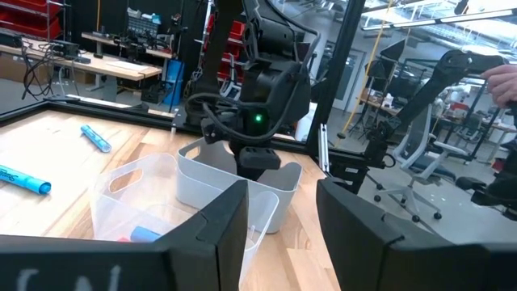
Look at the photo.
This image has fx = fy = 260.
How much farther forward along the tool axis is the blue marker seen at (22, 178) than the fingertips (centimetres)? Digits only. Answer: 22.8
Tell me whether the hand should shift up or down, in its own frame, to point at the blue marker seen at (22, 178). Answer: down
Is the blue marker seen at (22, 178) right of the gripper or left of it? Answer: left
